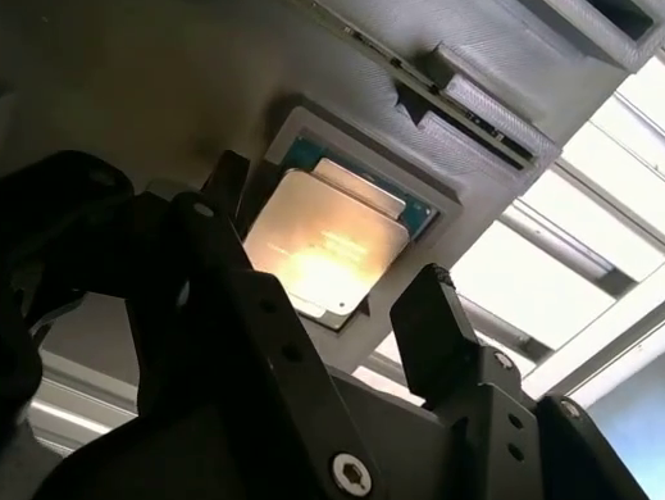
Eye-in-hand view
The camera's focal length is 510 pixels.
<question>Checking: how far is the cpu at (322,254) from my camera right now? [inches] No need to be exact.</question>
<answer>6</answer>
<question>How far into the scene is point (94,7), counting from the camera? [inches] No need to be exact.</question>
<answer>5</answer>
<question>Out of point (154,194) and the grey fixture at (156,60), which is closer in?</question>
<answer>point (154,194)</answer>
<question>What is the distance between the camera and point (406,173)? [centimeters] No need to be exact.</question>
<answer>14</answer>
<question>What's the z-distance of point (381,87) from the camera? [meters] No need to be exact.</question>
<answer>0.14</answer>
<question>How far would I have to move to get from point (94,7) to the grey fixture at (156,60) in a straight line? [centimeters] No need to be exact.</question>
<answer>2</answer>
